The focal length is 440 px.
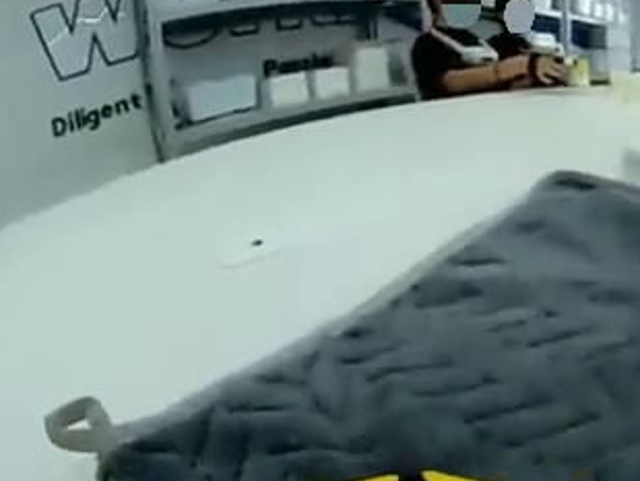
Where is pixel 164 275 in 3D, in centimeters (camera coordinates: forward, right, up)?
(31.8, -11.9, -2.4)

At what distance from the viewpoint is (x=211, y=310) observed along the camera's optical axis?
25.3cm

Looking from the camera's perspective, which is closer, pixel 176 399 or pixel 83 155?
pixel 176 399

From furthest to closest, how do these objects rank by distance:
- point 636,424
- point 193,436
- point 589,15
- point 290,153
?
point 589,15, point 290,153, point 193,436, point 636,424

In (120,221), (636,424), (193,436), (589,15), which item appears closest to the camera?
(636,424)

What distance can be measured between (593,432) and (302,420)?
9.4 centimetres

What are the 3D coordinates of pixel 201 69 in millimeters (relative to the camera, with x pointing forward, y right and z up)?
(2346, -714, 984)

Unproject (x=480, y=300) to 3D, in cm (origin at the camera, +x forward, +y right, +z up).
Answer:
(18.4, 7.1, -2.6)

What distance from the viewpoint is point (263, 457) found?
4.98 inches

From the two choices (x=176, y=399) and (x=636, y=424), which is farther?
(x=176, y=399)

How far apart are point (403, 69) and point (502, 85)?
142.0 centimetres

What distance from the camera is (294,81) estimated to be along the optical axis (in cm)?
230.3

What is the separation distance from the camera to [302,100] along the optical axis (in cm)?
235.2

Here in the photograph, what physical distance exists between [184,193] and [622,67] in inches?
198.63

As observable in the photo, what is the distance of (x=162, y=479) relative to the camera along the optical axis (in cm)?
12.1

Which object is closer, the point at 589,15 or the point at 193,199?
the point at 193,199

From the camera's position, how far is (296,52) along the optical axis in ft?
8.53

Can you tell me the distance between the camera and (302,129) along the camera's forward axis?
2.951ft

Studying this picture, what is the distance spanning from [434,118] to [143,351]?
728 millimetres

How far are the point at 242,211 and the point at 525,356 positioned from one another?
328mm

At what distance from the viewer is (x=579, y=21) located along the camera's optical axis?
357.2 cm

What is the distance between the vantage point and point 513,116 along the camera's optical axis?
0.75 m

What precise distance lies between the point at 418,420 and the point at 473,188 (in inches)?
11.50
